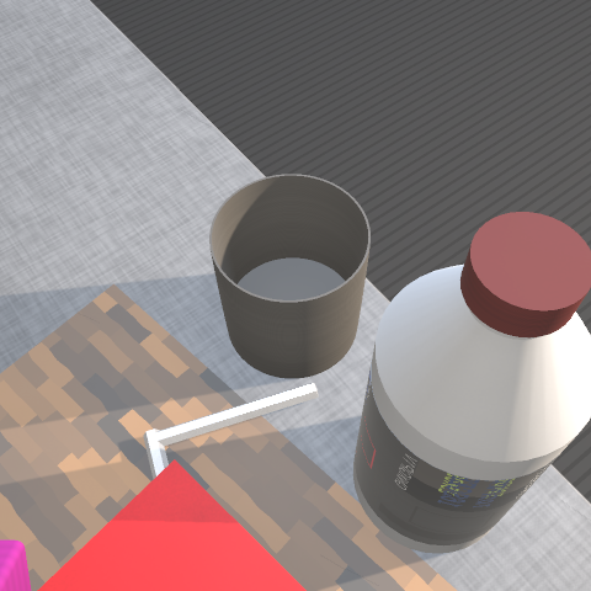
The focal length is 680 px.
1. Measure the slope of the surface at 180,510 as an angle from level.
Roughly 0°.
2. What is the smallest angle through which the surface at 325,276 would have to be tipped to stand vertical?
Roughly 90°.
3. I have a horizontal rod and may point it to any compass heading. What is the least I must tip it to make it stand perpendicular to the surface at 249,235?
Roughly 1°.
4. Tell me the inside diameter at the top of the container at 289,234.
Roughly 6.8 cm.
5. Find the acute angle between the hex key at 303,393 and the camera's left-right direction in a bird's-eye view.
Roughly 19°.
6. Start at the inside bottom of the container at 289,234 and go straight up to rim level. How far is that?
Roughly 6.4 cm.
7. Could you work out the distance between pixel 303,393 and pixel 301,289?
Roughly 5.8 cm.
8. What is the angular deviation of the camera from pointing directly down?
Roughly 33°.
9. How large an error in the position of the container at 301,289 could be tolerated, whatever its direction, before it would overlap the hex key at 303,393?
Roughly 0.5 cm.
